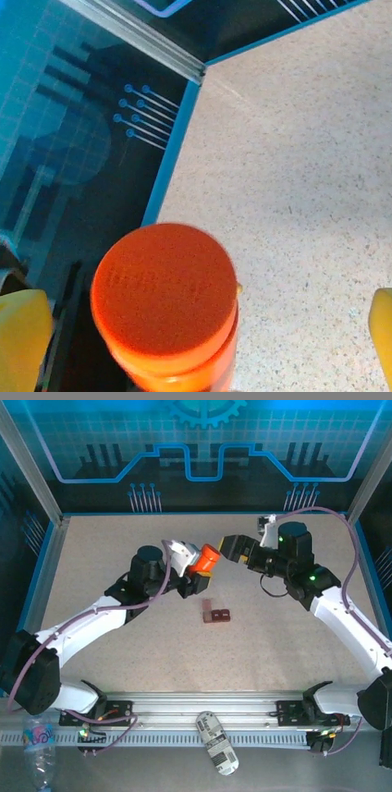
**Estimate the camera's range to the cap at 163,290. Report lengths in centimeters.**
approx. 12.4 cm

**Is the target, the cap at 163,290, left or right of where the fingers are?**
left

